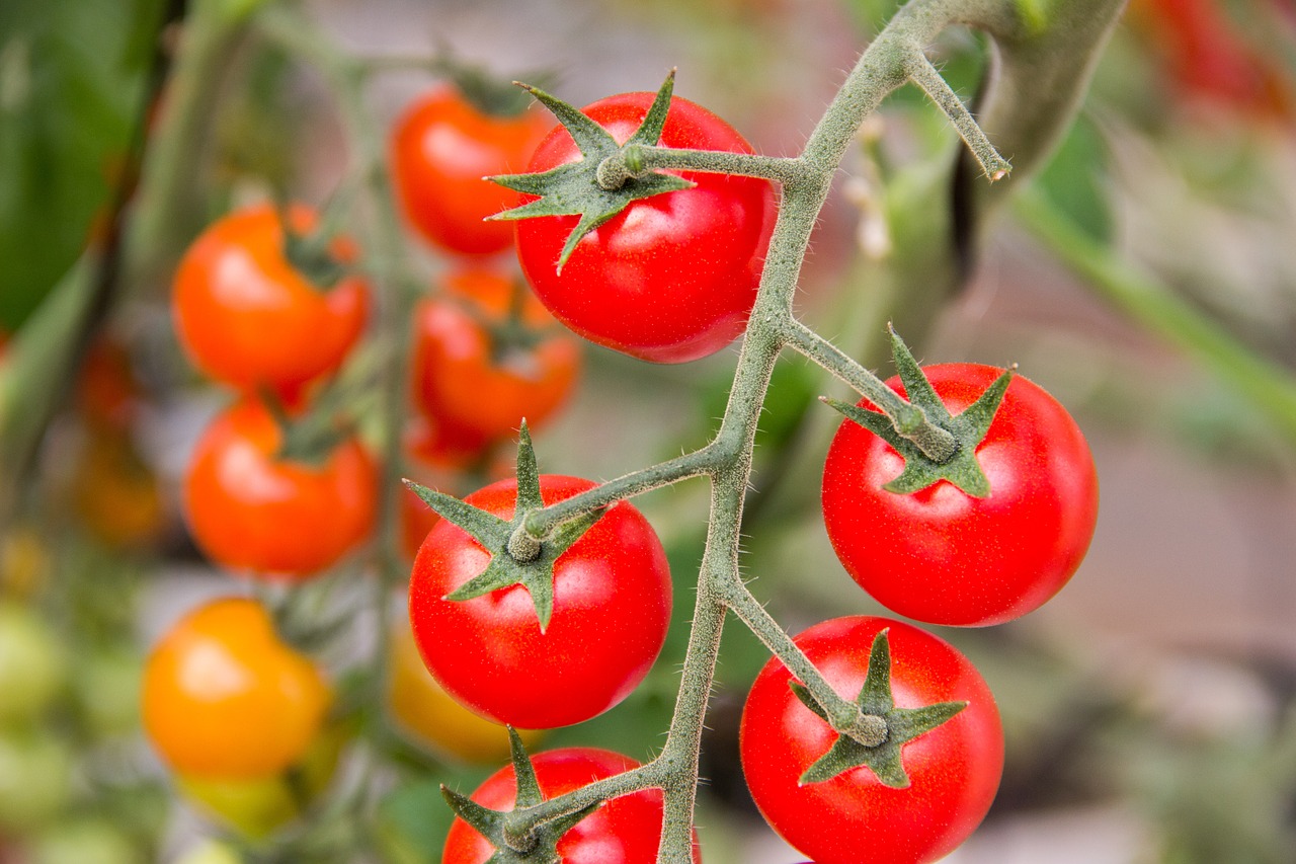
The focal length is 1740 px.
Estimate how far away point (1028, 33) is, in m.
0.20
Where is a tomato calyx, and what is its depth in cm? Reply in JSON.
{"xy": [584, 171], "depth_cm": 18.1}
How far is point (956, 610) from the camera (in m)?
0.19
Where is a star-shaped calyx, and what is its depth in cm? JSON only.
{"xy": [512, 537], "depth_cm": 18.4}
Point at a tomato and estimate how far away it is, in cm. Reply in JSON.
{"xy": [961, 527], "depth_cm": 18.8}
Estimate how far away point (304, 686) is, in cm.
31.6
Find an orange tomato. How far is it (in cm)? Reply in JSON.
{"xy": [263, 304], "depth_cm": 30.2}
